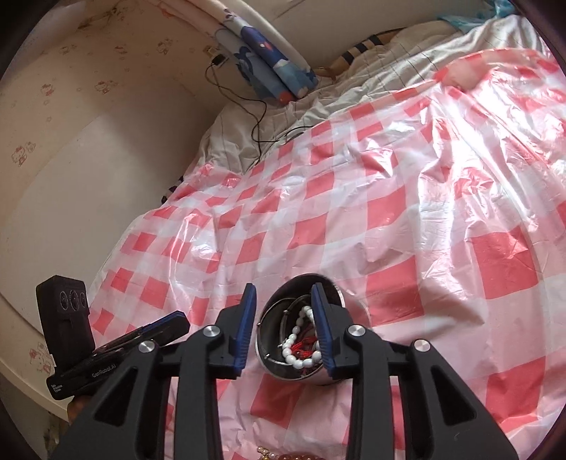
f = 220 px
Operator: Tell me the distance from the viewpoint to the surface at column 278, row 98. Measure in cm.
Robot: 70.8 centimeters.
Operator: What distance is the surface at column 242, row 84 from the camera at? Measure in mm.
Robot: 852 millimeters.
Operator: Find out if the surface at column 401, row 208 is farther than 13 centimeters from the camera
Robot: Yes.
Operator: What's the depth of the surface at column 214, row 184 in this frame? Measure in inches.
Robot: 25.5 inches.
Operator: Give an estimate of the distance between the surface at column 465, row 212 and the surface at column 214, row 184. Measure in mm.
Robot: 647 millimeters.
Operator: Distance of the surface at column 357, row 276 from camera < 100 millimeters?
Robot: No.
